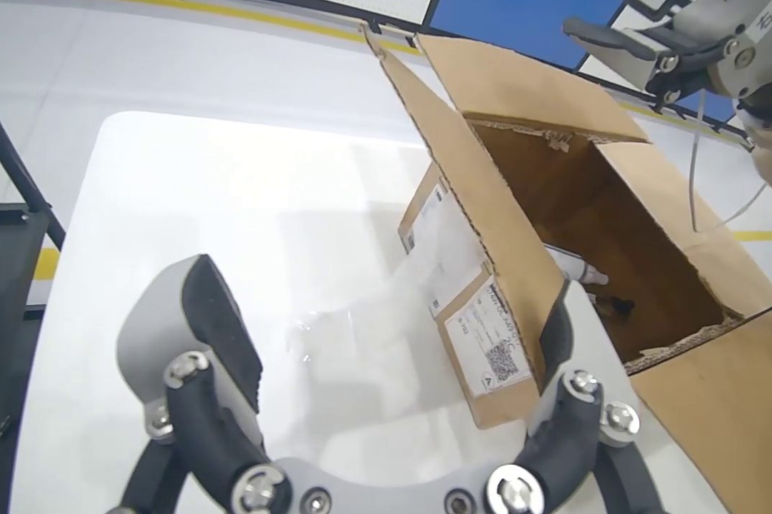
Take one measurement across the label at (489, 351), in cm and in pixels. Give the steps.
Real size ≈ 7.5 cm
Edges: (470, 300), (503, 387)
Size in pixels = √((503 − 470)² + (387 − 300)²) = 93 px
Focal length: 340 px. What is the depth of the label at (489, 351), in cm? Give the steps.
Distance = focal length × real size ÷ size in pixels = 340 × 7.5 ÷ 93 = 27.4 cm
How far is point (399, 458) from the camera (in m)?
0.273
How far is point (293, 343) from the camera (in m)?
0.299
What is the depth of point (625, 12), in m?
2.505
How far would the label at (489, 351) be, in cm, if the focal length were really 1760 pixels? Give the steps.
Distance = focal length × real size ÷ size in pixels = 1760 × 7.5 ÷ 93 = 141.9 cm
